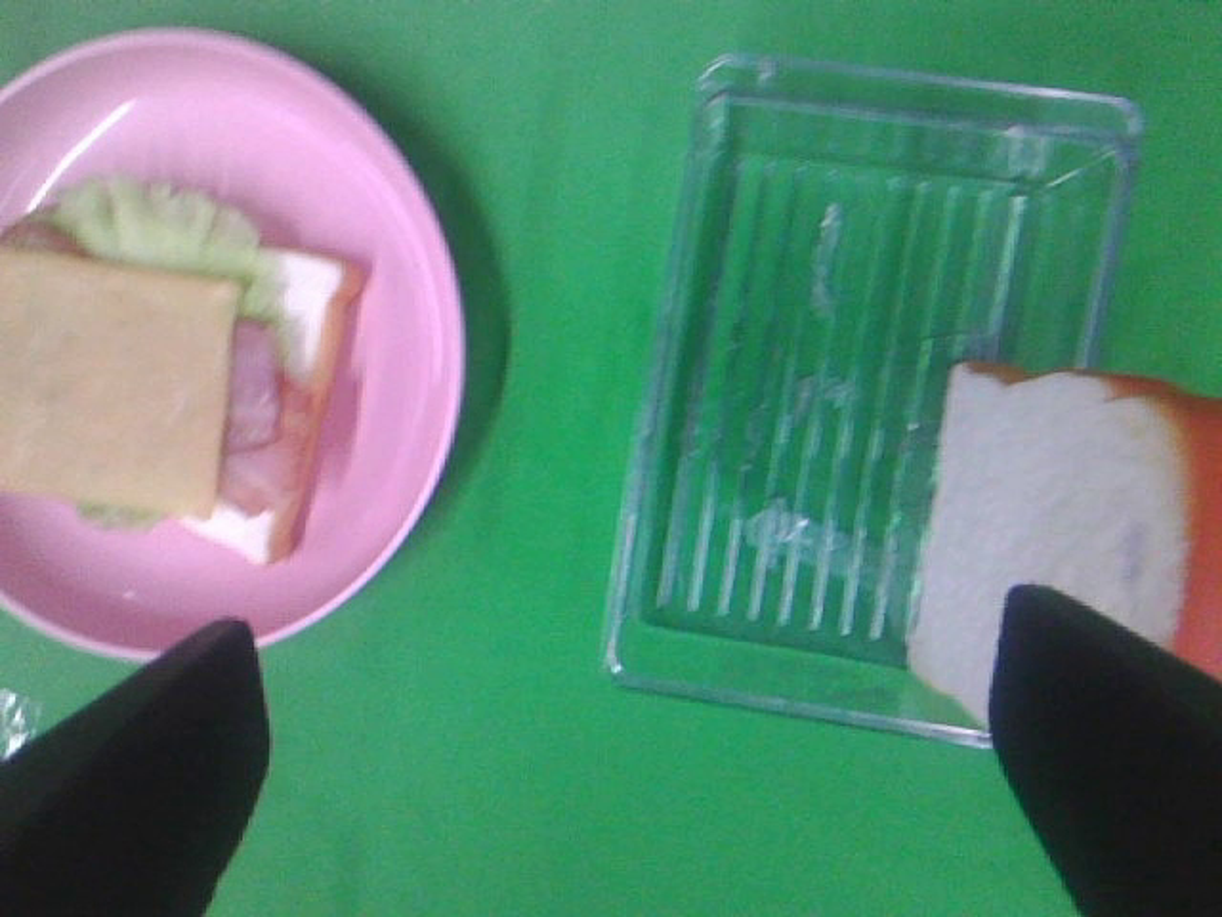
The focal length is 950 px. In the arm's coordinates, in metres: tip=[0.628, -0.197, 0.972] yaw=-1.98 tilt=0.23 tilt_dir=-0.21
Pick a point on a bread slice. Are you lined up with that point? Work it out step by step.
Bread slice: at (1072, 524)
Spot straight below the gripper: (625, 419)
Gap right in the image ≈ 0.116 m
Gap up in the image ≈ -0.012 m
Image right, in the arm's axes = (cos(yaw), sin(yaw)) = (cos(-1.98), sin(-1.98)) = (-0.398, -0.917)
Image up, in the arm's axes = (-sin(yaw), cos(yaw)) = (0.917, -0.398)
Move = gap right * image right + gap up * image up = 0.116 * (-0.398, -0.917) + (-0.012) * (0.917, -0.398) = (-0.057, -0.102) m
Goal = tip + move = (0.628, -0.197) + (-0.057, -0.102) = (0.571, -0.299) m
Length of the move = sqrt((-0.057)^2 + (-0.102)^2) = 0.117 m
Lined up (within 0.02 m)? 0.117 >= 0.02, so no
